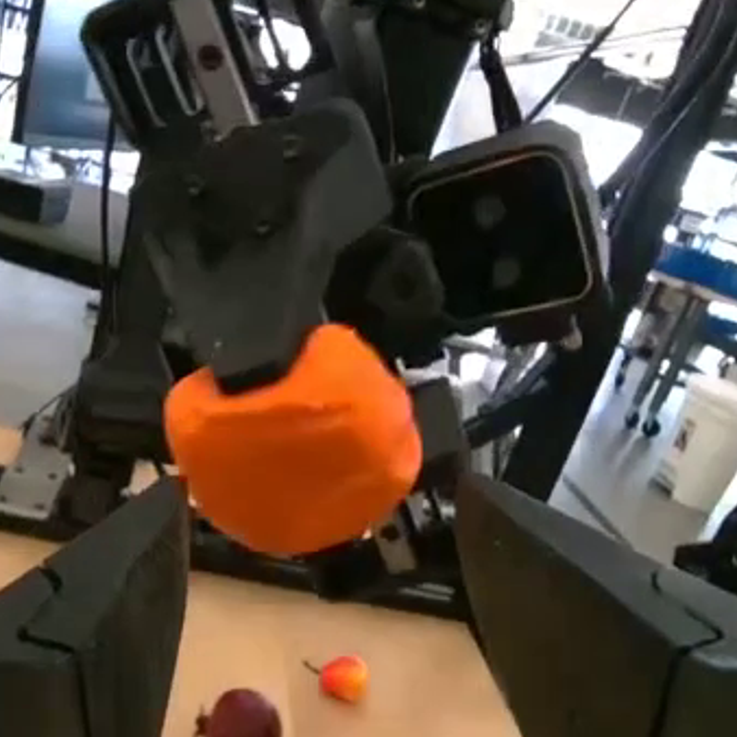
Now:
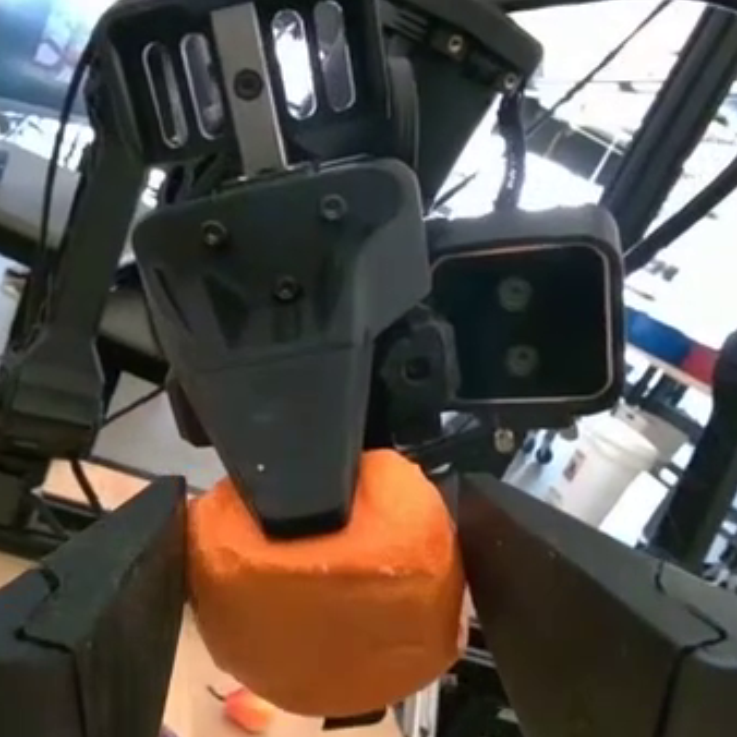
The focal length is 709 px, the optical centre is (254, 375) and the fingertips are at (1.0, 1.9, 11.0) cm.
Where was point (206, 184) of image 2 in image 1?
[193, 157]
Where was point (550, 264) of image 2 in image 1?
[518, 180]
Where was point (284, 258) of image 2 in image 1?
[256, 198]
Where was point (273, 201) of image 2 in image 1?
[240, 150]
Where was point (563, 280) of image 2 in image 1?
[531, 192]
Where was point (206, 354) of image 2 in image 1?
[187, 277]
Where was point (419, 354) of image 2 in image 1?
[399, 273]
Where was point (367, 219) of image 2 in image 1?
[321, 152]
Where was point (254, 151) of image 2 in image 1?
[223, 113]
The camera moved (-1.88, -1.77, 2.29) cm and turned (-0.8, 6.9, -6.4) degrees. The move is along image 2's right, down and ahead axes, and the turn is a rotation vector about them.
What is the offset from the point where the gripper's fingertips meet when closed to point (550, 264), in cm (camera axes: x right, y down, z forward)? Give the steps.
Match in image 1: (518, 180)
Lens distortion: small
With the camera's turn undone = (518, 180) rotated by (0.8, -6.9, 6.4) degrees = (445, 202)
Disparity in x = 445 − 550 = -105 px
Pixels from centre = 445 − 254 = 191 px
Depth = (focal length × move right − pixels from centre × move ahead) ÷ disparity = (709 × (-1.88) − 191 × 2.29) ÷ (-105) = (-1332.92 − 437.39) ÷ (-105) = -1770.31 ÷ (-105) = 16.9 cm
Right of the camera = (x − centre x) × depth ÷ focal length = (550 − 254) × 16.9 ÷ 709 = 7.1 cm
Down from the camera = (y − centre y) × depth ÷ focal length = (264 − 375) × 16.9 ÷ 709 = -2.6 cm
Offset = (right, down, depth) − fingertips = (7.1, -2.6, 16.9) − (1.0, 1.9, 11.0) = (6.1, -4.5, 5.9) cm
If I closed now, would that point be between the fingertips? no
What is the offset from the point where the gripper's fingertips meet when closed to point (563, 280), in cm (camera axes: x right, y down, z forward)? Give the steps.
Match in image 1: (531, 192)
Lens distortion: small
With the camera's turn undone = (531, 192) rotated by (0.8, -6.9, 6.4) degrees = (456, 215)
Disparity in x = 456 − 563 = -107 px
Pixels from centre = 456 − 254 = 202 px
Depth = (focal length × move right − pixels from centre × move ahead) ÷ disparity = (709 × (-1.88) − 202 × 2.29) ÷ (-107) = (-1332.92 − 462.58) ÷ (-107) = -1795.5 ÷ (-107) = 16.8 cm
Right of the camera = (x − centre x) × depth ÷ focal length = (563 − 254) × 16.8 ÷ 709 = 7.3 cm
Down from the camera = (y − centre y) × depth ÷ focal length = (280 − 375) × 16.8 ÷ 709 = -2.3 cm
Offset = (right, down, depth) − fingertips = (7.3, -2.3, 16.8) − (1.0, 1.9, 11.0) = (6.3, -4.2, 5.8) cm
If I closed now, would that point be between the fingertips? no
